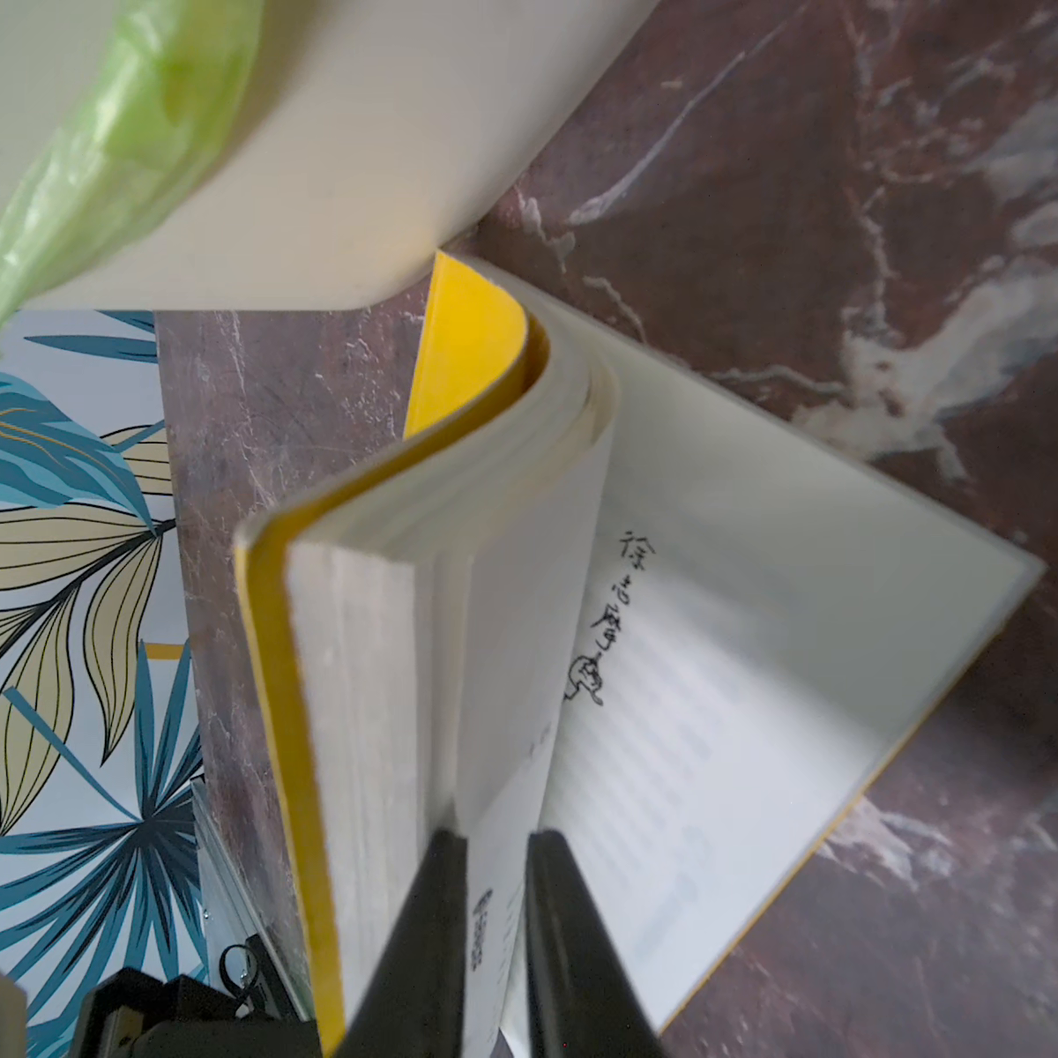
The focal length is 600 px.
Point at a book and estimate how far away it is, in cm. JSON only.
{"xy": [609, 619], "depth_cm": 14.7}
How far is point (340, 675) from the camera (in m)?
0.070
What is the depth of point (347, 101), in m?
0.102
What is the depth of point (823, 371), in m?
0.104
